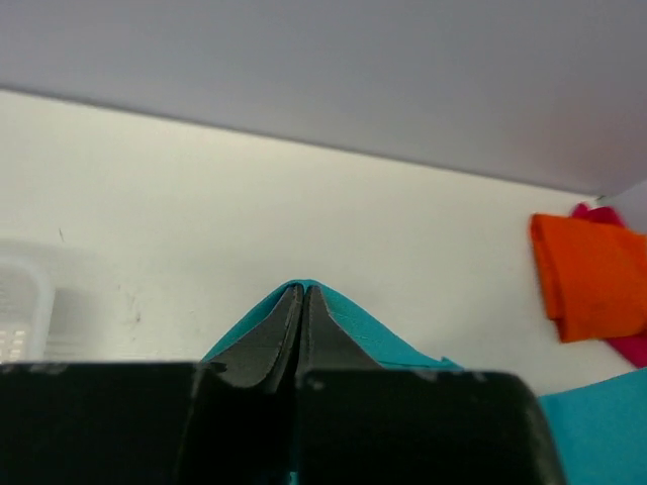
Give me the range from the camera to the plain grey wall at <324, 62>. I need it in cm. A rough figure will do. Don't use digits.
Forty-six centimetres
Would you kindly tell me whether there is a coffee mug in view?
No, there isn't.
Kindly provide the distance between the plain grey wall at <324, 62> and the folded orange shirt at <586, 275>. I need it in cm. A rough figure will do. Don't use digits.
Fifty-three centimetres
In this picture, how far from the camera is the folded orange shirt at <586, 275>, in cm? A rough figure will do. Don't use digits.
Sixty-four centimetres
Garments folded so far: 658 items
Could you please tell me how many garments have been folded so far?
658 items
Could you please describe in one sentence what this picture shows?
A dark gripper is over a piece of teal fabric on a white surface, with folded orange and magenta fabric to the right, part of a white plastic container to the left, and a grey wall behind.
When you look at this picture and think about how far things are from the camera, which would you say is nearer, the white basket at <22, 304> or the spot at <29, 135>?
The white basket at <22, 304>
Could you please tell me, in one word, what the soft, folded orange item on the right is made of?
Fabric
